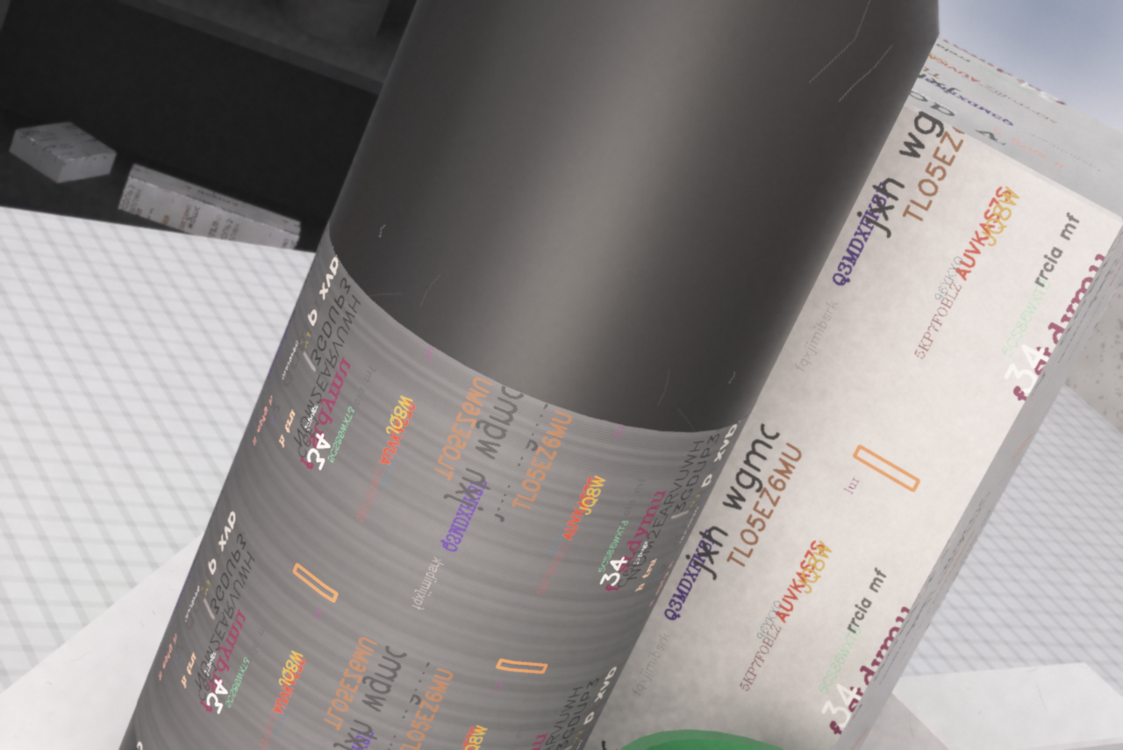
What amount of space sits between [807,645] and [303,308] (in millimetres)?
140

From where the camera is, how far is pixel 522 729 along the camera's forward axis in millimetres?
433

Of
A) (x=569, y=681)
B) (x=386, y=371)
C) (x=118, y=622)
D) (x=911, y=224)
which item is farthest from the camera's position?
(x=118, y=622)

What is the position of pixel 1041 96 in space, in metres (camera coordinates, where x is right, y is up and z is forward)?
(0.107, 0.062, 0.514)

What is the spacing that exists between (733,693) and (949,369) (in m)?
0.09

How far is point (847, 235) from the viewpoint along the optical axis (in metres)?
0.47

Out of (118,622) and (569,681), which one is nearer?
(569,681)

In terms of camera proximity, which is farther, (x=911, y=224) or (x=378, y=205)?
(x=911, y=224)

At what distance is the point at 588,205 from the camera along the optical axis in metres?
0.38

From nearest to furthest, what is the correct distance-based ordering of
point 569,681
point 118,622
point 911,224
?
1. point 569,681
2. point 911,224
3. point 118,622

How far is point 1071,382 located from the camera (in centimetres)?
188.1

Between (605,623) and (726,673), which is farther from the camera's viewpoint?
(726,673)

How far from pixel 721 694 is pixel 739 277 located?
140 mm

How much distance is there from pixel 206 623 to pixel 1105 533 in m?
1.27

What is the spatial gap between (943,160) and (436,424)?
124 mm

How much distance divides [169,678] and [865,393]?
152 millimetres

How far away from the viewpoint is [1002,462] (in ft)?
1.62

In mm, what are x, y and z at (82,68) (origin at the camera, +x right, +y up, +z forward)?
(-533, 341, 2556)

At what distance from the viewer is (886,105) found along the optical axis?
0.40m

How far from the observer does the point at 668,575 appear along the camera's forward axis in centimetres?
44.3

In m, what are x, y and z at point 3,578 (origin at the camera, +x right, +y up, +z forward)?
(-0.253, -0.092, 1.041)

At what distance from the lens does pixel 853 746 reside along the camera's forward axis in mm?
549

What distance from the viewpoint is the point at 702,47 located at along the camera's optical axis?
371 millimetres
